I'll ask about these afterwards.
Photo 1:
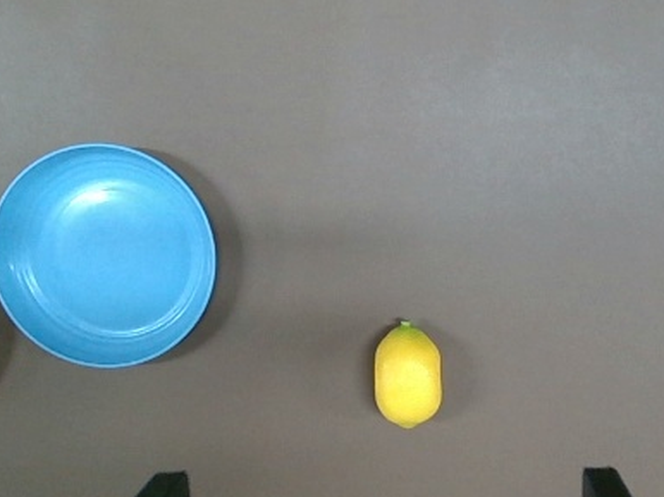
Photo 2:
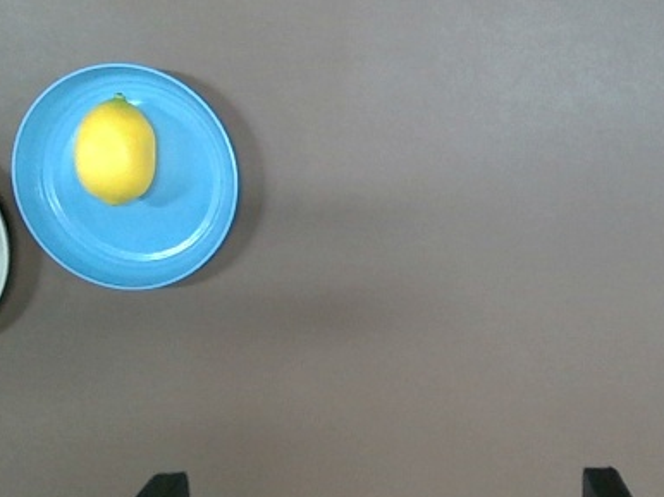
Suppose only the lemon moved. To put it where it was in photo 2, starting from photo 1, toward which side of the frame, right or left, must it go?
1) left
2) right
1
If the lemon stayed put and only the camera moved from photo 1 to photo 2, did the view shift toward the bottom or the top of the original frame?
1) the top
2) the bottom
2
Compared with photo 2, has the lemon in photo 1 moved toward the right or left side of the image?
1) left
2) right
2
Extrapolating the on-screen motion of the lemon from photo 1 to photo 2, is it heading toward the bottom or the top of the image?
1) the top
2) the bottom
1
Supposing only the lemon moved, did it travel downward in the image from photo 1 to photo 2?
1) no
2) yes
1
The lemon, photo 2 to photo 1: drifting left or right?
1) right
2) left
1
